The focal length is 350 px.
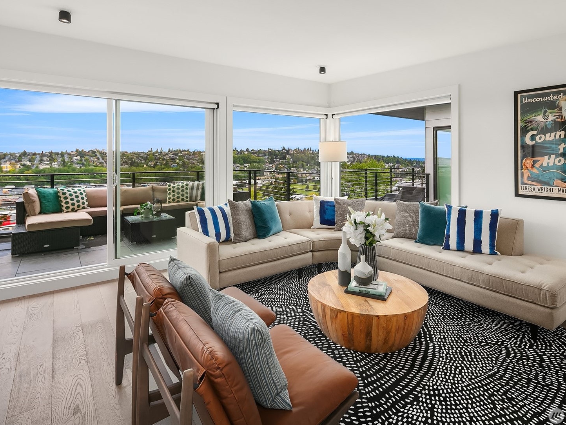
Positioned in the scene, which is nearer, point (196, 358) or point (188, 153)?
point (196, 358)

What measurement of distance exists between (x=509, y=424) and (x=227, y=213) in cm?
304

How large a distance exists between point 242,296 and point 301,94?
4.03 m

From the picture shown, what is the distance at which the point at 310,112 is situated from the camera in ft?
18.3

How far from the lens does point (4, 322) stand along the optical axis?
306 centimetres

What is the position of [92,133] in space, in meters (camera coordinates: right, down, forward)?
(-2.76, -1.15, 5.15)

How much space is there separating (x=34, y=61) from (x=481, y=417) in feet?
15.3

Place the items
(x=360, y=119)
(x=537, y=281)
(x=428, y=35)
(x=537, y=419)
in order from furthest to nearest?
(x=360, y=119), (x=428, y=35), (x=537, y=281), (x=537, y=419)

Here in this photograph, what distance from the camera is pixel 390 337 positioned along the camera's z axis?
2.31 m

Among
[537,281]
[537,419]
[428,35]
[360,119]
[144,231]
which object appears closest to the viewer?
[537,419]

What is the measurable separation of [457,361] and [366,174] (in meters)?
3.90

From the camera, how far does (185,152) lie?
184 inches

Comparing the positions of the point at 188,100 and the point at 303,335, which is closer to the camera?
the point at 303,335

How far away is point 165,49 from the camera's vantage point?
402cm

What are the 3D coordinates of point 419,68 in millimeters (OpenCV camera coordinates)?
(1773, -1863, 4492)

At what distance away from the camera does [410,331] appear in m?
2.36

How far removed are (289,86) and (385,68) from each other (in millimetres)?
1425

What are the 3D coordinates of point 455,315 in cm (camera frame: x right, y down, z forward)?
(154, 91, 307)

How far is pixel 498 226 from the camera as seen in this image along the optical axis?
11.2 ft

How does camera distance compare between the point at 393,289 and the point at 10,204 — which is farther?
the point at 10,204

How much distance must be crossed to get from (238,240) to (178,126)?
1.81m

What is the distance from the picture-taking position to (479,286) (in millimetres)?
2930

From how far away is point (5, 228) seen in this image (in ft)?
17.5
